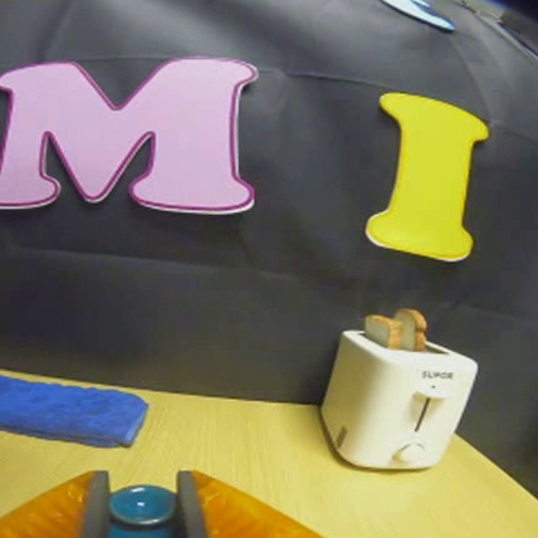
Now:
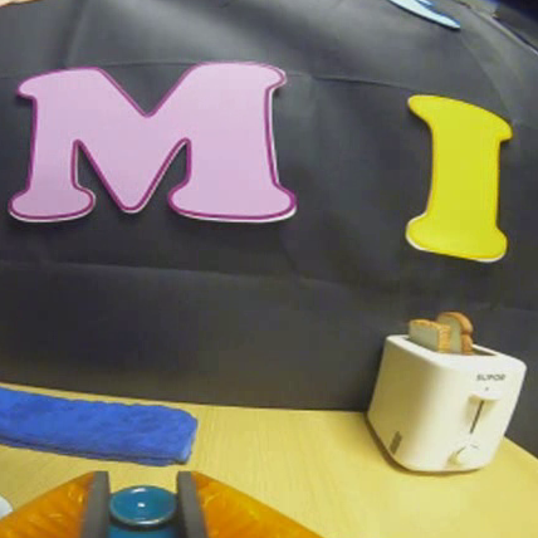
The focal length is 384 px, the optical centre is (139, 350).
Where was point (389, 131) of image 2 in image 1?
[357, 128]
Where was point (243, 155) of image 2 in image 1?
[205, 148]
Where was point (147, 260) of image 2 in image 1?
[108, 248]
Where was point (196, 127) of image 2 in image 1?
[163, 121]
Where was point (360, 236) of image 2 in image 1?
[319, 231]
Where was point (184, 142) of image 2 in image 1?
[148, 135]
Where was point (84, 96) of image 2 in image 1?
[58, 89]
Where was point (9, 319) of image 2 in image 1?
out of view
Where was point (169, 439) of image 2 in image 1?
[116, 421]
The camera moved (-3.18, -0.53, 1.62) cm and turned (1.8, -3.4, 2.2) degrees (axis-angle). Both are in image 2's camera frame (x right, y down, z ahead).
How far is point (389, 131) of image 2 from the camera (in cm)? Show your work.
In image 1: (357, 128)
Lens distortion: too large to triangulate
Estimated depth ≈ 33.6 cm
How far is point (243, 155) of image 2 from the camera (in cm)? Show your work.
In image 1: (205, 148)
Lens distortion: too large to triangulate
Estimated depth ≈ 40.2 cm
